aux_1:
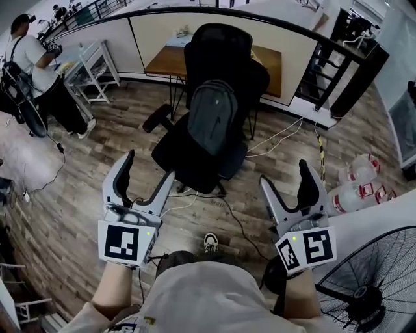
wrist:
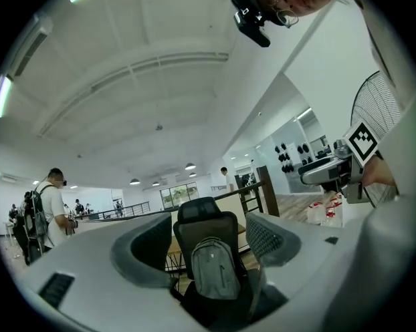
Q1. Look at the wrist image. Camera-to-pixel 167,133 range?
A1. 3.78 meters

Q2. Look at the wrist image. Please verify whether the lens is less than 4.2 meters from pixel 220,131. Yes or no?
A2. yes

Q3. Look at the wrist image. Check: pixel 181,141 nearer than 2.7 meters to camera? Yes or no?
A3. no

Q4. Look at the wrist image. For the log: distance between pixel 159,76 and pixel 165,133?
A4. 2.31 meters

